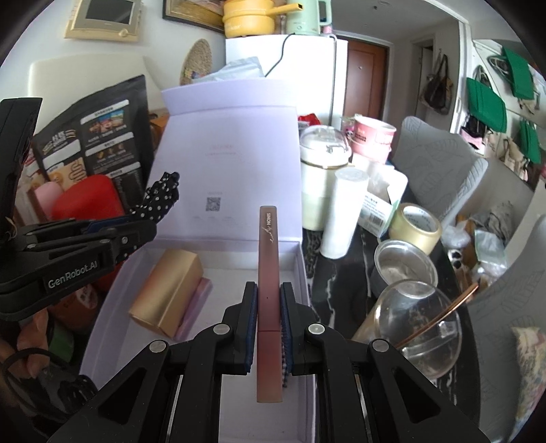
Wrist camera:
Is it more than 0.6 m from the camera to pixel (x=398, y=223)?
No.
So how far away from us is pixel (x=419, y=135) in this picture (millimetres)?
516 mm.
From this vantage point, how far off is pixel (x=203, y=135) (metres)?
0.289 m.
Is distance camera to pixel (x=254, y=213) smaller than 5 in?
No.
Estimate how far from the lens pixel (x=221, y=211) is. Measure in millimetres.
258 mm.
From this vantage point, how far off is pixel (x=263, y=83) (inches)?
10.4 in.
